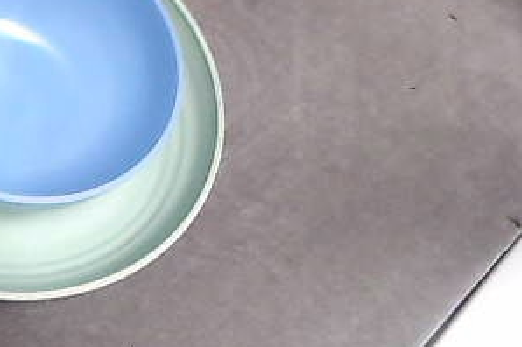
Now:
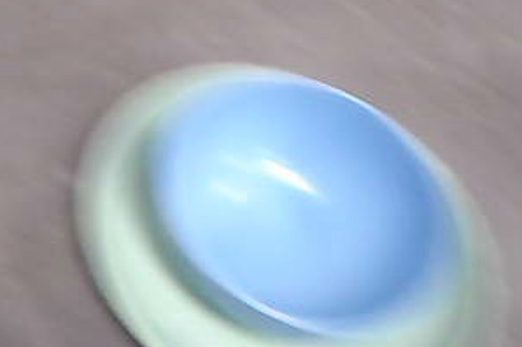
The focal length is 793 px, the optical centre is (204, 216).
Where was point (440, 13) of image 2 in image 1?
out of view
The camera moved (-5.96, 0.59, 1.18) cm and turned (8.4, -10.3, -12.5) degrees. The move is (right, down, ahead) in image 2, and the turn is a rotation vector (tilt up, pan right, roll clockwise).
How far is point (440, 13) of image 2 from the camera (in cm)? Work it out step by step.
In image 1: out of view, so can't triangulate
Estimated depth ≈ 54.3 cm
